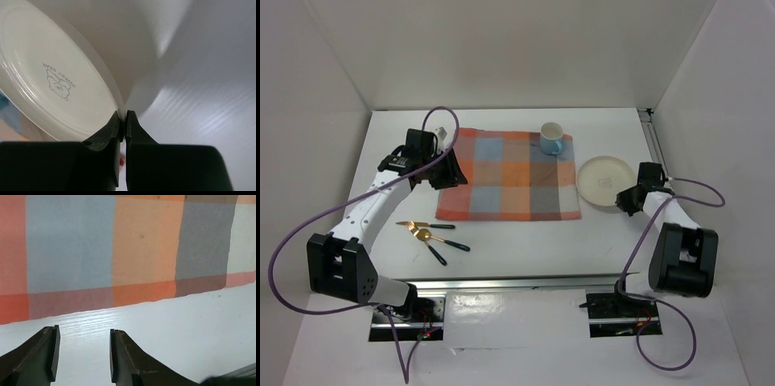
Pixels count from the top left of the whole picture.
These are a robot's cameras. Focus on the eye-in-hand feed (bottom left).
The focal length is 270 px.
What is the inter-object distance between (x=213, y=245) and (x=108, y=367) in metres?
0.230

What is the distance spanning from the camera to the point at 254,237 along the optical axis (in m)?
0.455

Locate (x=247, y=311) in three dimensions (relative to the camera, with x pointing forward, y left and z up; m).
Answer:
(0.509, -0.212, -0.039)

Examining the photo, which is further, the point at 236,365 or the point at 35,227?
the point at 236,365

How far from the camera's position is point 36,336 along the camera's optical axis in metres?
0.121

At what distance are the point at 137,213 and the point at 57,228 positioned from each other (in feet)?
0.327

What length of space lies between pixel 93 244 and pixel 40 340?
0.656 ft

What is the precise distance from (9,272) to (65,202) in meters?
0.091

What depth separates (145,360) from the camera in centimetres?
9.9

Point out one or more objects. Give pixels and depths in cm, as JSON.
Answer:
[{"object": "cloth", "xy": [67, 228], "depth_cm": 28.0}]

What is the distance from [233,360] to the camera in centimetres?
53.1

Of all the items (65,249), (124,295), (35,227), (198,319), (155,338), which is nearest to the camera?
(35,227)

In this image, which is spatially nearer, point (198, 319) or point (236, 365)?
point (198, 319)

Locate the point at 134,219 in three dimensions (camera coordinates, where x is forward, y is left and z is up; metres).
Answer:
(0.323, -0.007, 0.084)

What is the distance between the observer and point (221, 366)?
0.516 m

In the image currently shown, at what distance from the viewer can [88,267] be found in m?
0.306

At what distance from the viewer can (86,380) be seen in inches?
13.88

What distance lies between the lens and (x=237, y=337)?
51.5 cm
